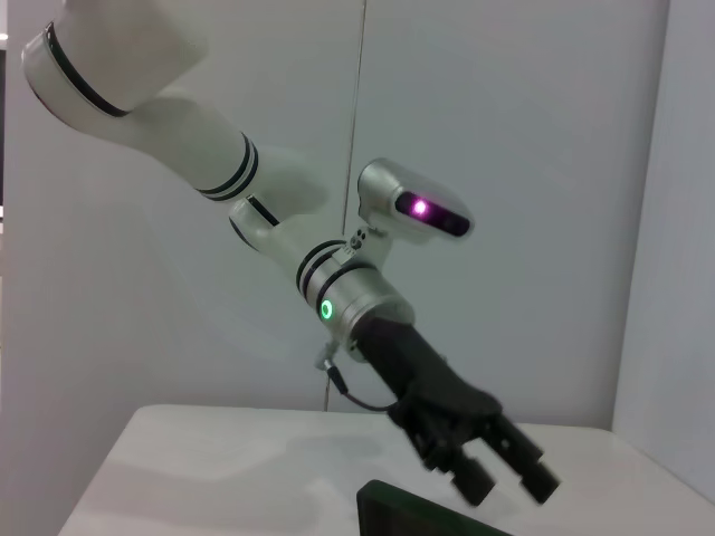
measured depth of the spot at (245, 283): 0.770 meters
larger camera distance the spot at (110, 232) or the spot at (183, 452): the spot at (110, 232)
range the spot at (517, 264) to the spot at (183, 452): 0.426 meters
farther from camera (the spot at (517, 264) vs the spot at (268, 199)): the spot at (517, 264)
camera depth of the spot at (225, 101): 0.735 meters
camera depth of the spot at (178, 342): 0.773 meters
measured distance the spot at (245, 283) to the spot at (110, 232): 0.155 meters
straight-line distance the spot at (268, 199) to the spot at (178, 342): 0.290 meters
